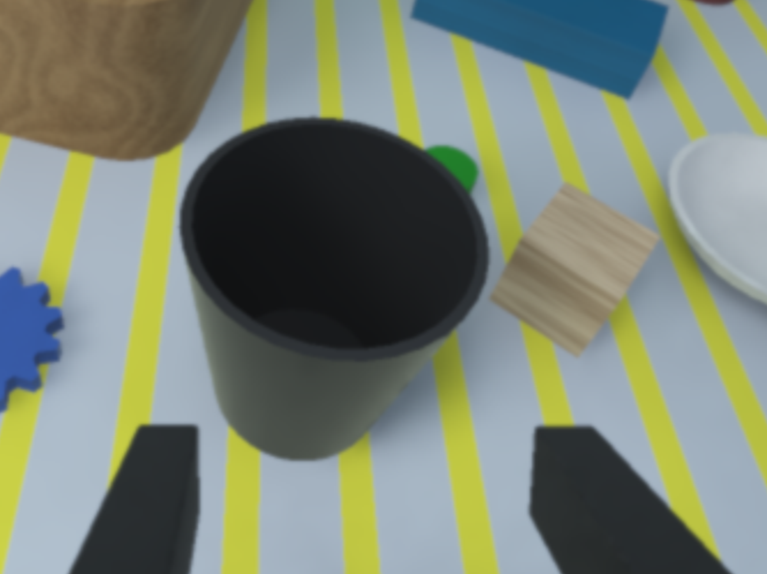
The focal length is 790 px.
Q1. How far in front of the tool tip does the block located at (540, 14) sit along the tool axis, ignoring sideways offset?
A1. around 27.9 centimetres

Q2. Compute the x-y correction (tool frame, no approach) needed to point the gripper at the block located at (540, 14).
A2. right by 11.0 centimetres / up by 6.5 centimetres

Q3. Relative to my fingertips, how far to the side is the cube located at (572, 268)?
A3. right by 8.3 centimetres

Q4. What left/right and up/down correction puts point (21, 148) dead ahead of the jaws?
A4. left by 11.0 centimetres / up by 1.2 centimetres

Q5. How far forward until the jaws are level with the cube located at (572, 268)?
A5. around 15.1 centimetres

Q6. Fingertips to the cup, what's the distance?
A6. around 15.7 centimetres

